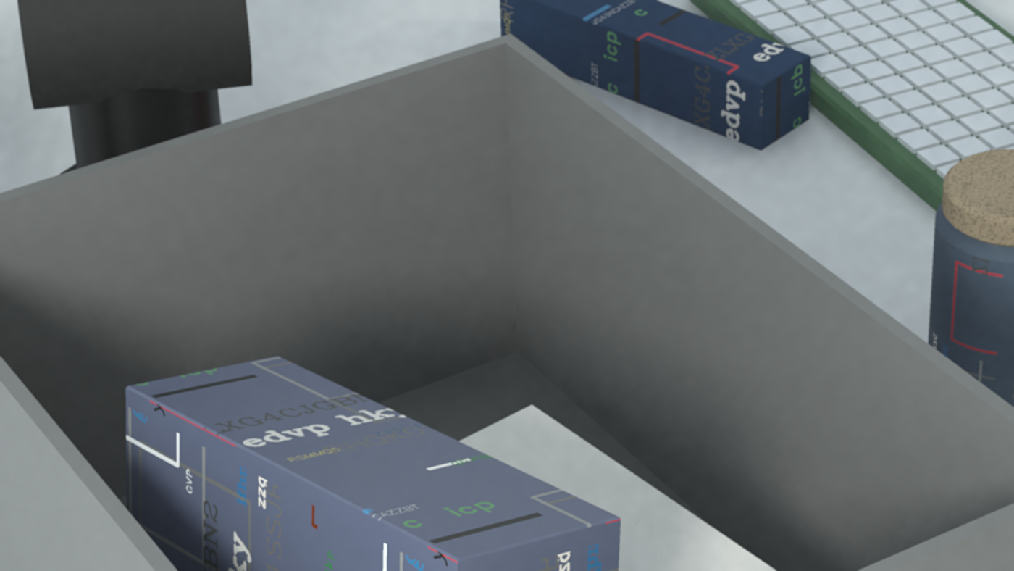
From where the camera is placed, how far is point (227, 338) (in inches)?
49.43

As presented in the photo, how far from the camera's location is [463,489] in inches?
37.61

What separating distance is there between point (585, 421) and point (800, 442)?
180 mm

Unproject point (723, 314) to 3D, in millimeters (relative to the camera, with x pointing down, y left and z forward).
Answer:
(12, -90, 1165)

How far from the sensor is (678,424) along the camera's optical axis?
4.039ft

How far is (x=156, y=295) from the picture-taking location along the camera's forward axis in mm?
1224

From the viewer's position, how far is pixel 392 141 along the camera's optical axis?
125.4cm

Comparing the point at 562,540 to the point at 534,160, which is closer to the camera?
the point at 562,540

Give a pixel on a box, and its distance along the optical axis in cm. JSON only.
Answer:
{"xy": [671, 63], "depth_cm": 152.7}

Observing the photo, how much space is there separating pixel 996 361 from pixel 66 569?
431 millimetres

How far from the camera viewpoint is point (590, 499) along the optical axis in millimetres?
1095

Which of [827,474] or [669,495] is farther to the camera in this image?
[669,495]

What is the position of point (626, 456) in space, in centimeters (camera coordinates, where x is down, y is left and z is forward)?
(7.8, -5.4, 127.8)

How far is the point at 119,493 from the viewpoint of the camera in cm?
126.3

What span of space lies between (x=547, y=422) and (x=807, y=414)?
10.5 centimetres

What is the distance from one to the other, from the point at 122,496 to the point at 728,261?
30.6cm

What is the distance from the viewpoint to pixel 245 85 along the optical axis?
1.360 meters

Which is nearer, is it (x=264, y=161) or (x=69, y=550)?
(x=69, y=550)
